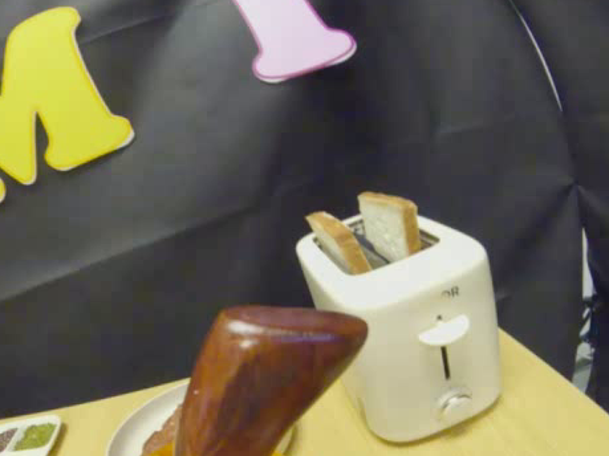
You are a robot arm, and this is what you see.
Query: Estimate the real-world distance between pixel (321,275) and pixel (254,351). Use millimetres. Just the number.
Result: 281
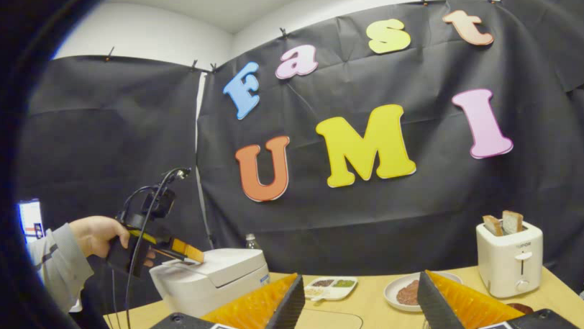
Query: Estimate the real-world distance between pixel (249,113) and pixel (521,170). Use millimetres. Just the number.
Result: 1261
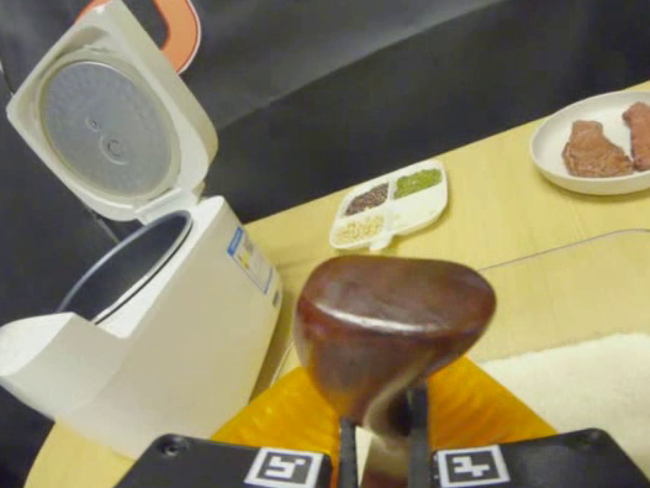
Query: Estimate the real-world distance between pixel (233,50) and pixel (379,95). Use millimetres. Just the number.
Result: 288
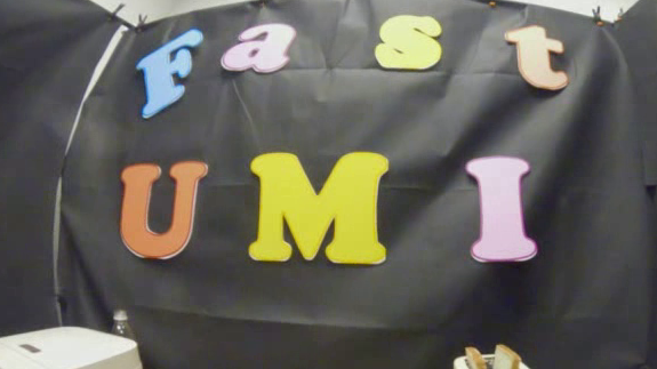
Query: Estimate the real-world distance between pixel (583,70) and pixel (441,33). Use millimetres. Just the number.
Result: 468
